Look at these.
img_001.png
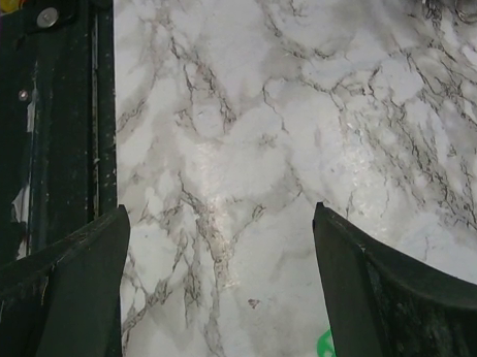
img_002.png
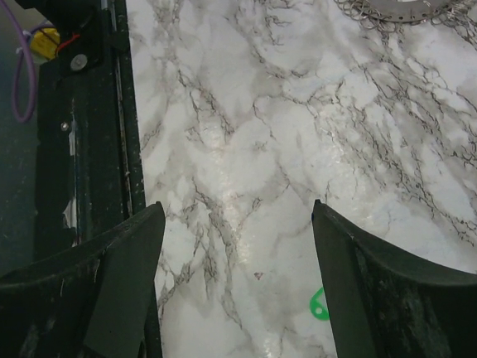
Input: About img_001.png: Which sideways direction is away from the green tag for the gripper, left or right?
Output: left
